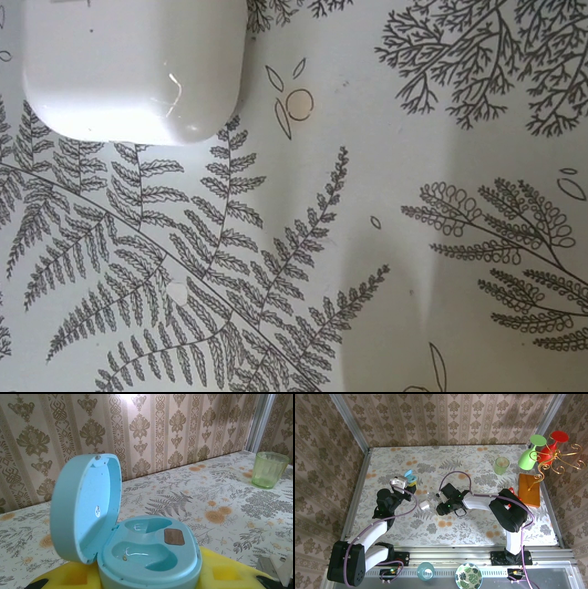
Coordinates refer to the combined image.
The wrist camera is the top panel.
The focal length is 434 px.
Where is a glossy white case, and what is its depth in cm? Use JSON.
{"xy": [134, 65], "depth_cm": 9.2}
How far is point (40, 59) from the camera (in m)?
0.101
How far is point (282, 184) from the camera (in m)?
0.104
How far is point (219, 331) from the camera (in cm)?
11.1
